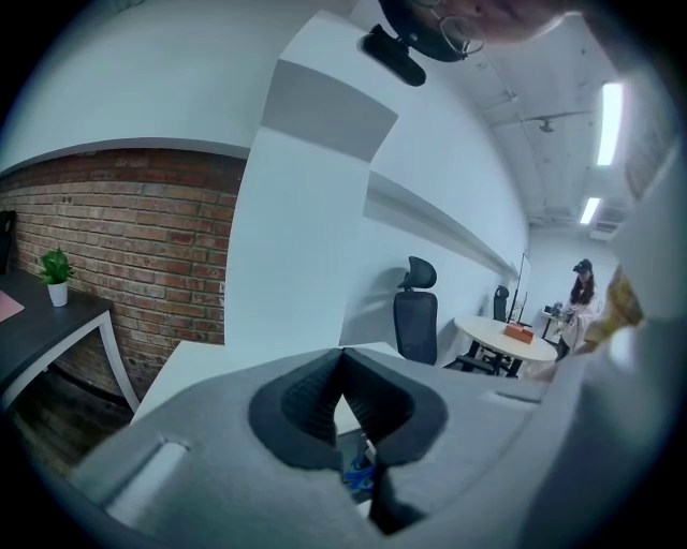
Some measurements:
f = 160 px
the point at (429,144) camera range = 28 inches
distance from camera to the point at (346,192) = 21 inches
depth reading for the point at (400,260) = 37 inches
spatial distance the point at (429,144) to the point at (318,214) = 32 inches
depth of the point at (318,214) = 20 inches
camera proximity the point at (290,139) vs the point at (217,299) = The point at (290,139)
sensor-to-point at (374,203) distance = 32 inches
